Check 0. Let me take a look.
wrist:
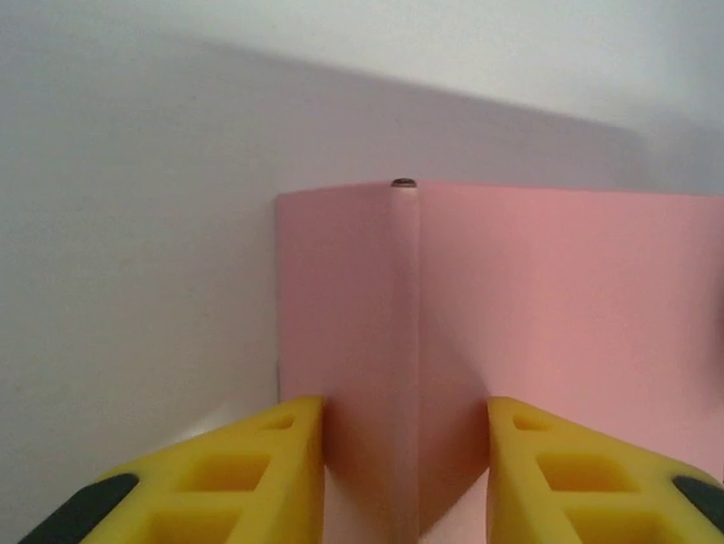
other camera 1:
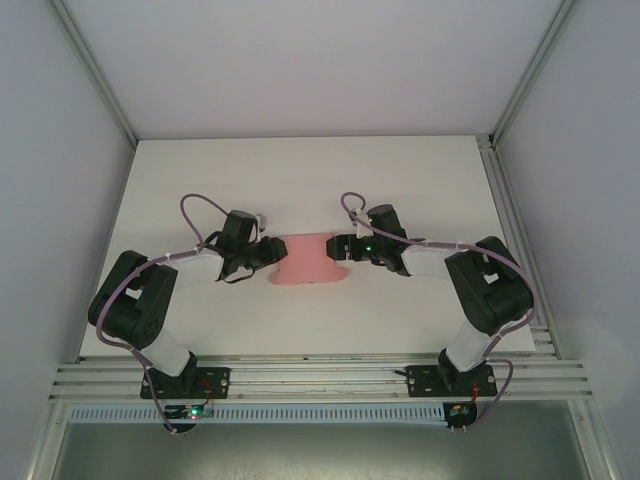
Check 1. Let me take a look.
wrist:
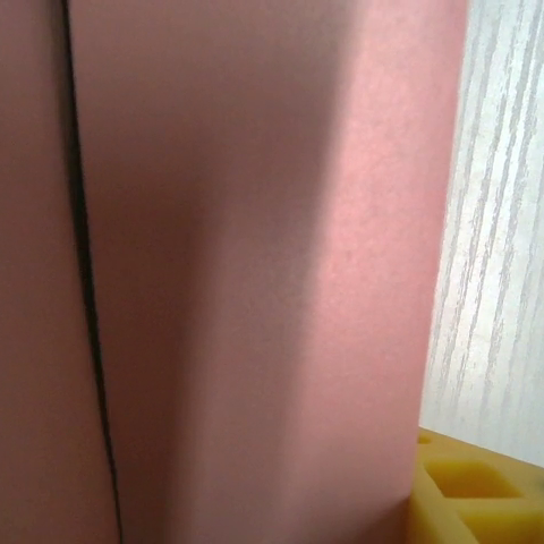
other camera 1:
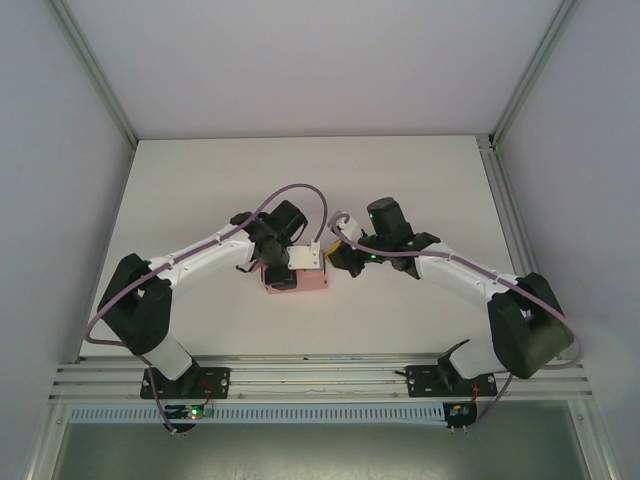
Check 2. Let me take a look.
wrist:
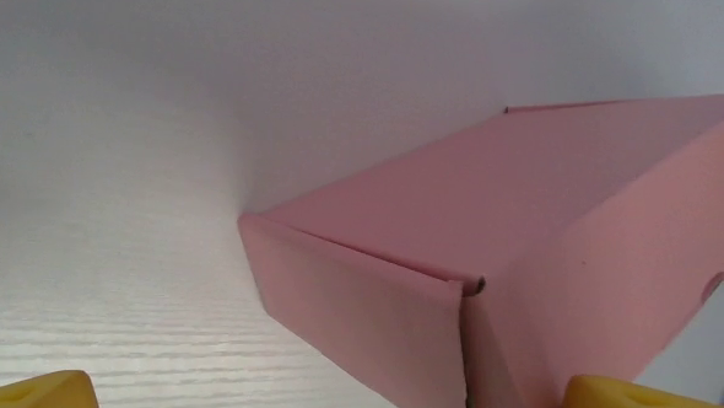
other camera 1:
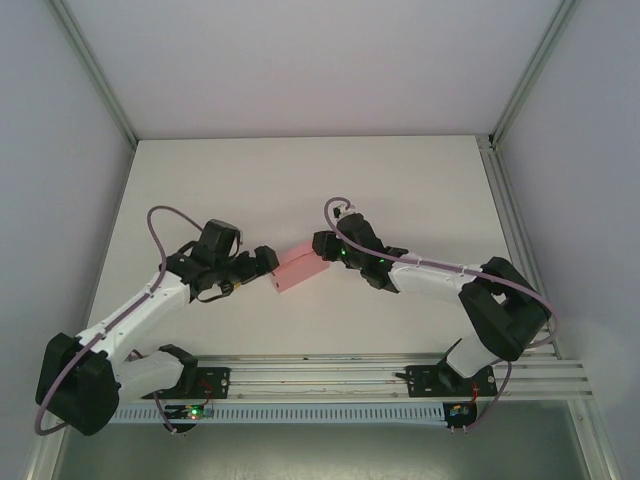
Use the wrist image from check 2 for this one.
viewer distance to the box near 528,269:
8.9 centimeters
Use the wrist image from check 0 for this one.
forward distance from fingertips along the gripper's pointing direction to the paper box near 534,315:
2.6 centimeters
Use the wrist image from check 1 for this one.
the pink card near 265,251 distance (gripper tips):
5.3 centimeters
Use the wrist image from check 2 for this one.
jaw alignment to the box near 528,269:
right 3.5 centimeters, up 2.4 centimeters
